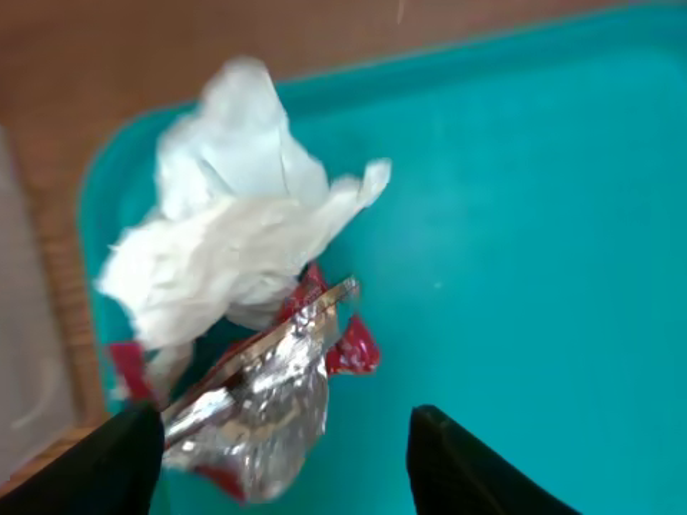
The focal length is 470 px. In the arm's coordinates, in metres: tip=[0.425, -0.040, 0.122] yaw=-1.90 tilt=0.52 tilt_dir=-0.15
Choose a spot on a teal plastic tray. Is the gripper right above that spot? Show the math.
Teal plastic tray: at (540, 252)
Going straight down, the gripper lands at: (305, 357)
Gap right in the picture ≈ 0.104 m
Gap up in the picture ≈ 0.043 m
Picture right, in the arm's axes = (cos(yaw), sin(yaw)) = (cos(-1.90), sin(-1.90)) = (-0.323, -0.946)
Picture up, in the arm's axes = (-sin(yaw), cos(yaw)) = (0.946, -0.323)
Move = gap right × picture right + gap up × picture up = 0.104 × (-0.323, -0.946) + 0.043 × (0.946, -0.323) = (0.007, -0.112) m
Target = tip + move = (0.425, -0.040) + (0.007, -0.112) = (0.432, -0.152) m
Distance to move = √(0.007² + (-0.112)²) = 0.112 m
Lined up (within 0.02 m)? 0.112 ≥ 0.02, so no
